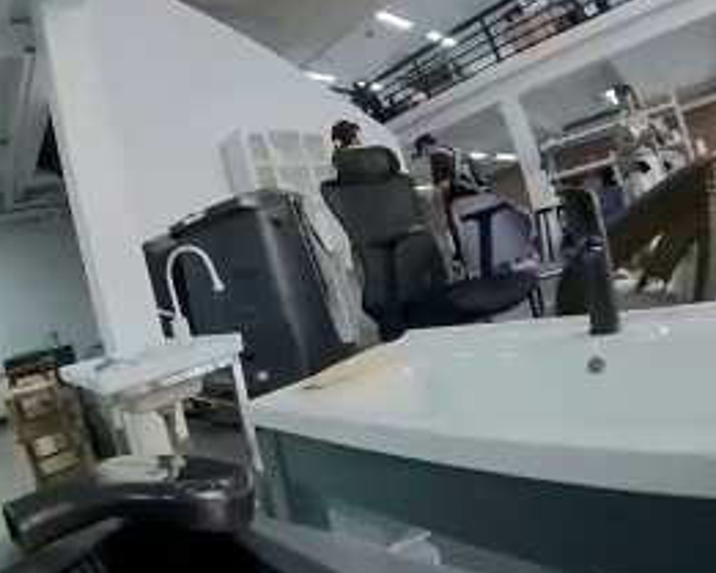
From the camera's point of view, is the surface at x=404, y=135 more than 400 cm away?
yes
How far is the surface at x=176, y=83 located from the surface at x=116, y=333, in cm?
Close to 233.2 cm.
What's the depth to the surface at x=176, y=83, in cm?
About 292.9 cm.
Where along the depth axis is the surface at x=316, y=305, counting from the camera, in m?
1.884 m or so.
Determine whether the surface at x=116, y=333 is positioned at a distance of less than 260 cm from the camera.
yes
